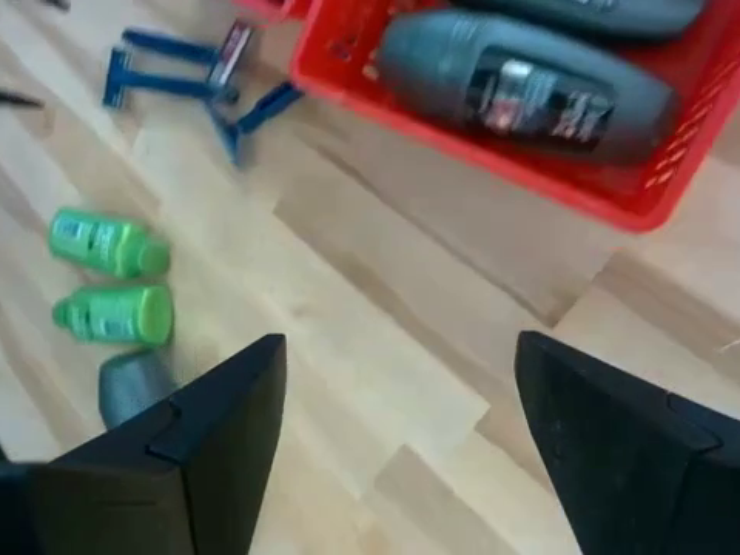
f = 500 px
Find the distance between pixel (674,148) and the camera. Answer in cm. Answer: ~16.8 centimetres
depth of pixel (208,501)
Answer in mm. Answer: ~65 millimetres
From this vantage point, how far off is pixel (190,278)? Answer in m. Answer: ~0.312 metres
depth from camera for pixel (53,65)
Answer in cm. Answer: ~38.4 centimetres
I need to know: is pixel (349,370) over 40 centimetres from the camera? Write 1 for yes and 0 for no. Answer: 0
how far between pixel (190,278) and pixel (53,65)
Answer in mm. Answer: ~225 millimetres
